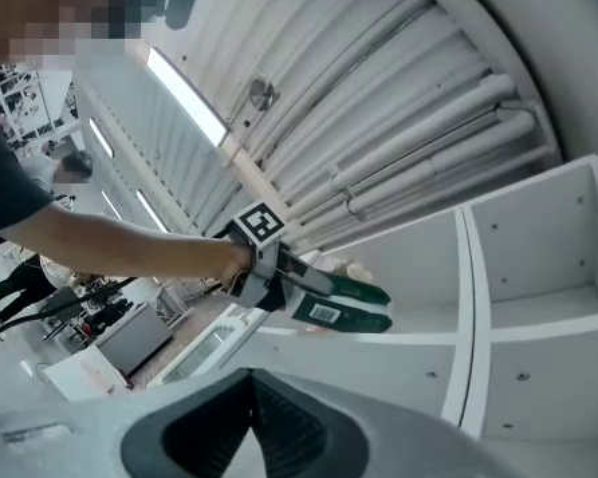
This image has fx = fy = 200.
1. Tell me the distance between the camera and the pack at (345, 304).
31 cm from the camera.
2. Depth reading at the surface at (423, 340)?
19 cm or so.
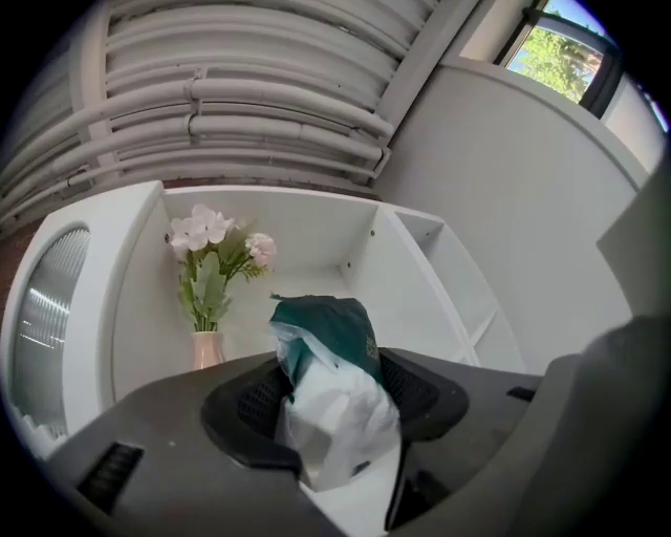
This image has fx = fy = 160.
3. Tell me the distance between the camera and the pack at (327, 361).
7 cm from the camera.
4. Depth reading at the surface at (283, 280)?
40 cm or so.
